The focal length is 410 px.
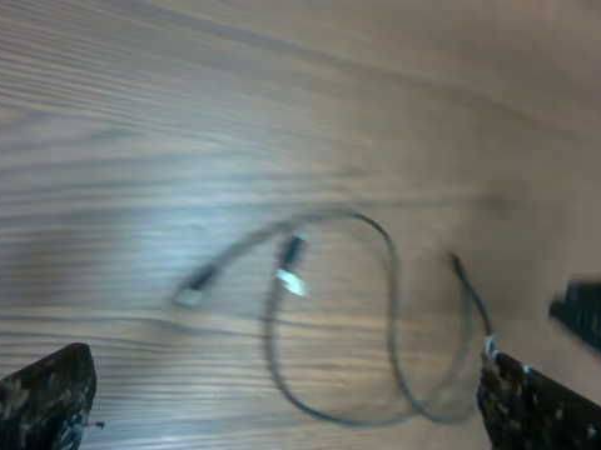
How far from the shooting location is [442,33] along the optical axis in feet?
1.29

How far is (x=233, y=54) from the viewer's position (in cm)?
30.4

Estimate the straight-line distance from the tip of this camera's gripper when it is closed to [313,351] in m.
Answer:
0.23

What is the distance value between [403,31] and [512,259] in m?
0.25

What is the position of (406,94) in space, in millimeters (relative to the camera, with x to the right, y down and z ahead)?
(96, -119, 370)

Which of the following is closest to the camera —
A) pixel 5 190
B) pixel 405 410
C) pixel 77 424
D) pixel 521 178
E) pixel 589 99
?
pixel 77 424

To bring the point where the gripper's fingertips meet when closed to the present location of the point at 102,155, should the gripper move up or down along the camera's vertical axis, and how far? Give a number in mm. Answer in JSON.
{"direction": "up", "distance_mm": 79}

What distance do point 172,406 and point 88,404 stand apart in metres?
0.20

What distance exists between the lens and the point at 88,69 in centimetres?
26.2

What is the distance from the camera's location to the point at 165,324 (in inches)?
10.73

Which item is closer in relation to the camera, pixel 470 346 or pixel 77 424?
pixel 77 424

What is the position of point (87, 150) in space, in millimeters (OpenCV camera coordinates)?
(-138, -48, 259)

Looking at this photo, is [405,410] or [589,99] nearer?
[405,410]

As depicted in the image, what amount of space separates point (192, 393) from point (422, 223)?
237 millimetres

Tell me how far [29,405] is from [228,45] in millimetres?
286

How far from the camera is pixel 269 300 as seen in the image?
11.97 inches

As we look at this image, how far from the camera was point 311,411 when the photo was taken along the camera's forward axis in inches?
12.28

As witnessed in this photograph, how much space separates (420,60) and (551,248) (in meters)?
0.24

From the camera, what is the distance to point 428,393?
360 mm

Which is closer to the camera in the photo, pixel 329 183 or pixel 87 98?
pixel 87 98

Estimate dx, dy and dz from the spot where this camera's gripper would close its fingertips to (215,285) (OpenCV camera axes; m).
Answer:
(-0.057, 0.009, 0.193)

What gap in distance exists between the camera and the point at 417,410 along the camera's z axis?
353mm

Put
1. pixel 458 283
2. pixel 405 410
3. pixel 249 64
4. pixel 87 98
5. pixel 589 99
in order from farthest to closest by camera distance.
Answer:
pixel 589 99 → pixel 458 283 → pixel 405 410 → pixel 249 64 → pixel 87 98

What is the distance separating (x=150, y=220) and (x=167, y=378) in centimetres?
10.7

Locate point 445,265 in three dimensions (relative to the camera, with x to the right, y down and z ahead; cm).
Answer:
(13.3, 3.7, 37.5)

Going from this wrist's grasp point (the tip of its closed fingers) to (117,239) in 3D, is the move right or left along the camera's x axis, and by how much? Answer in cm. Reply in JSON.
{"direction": "left", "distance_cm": 11.7}

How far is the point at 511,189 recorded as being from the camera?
1.374 ft
